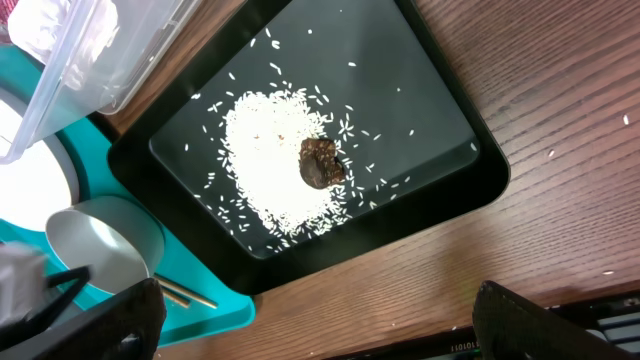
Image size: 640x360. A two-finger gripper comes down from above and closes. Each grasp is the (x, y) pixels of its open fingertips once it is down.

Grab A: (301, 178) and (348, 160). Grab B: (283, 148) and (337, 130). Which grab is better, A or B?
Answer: A

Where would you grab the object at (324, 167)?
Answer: [[295, 171], [348, 156]]

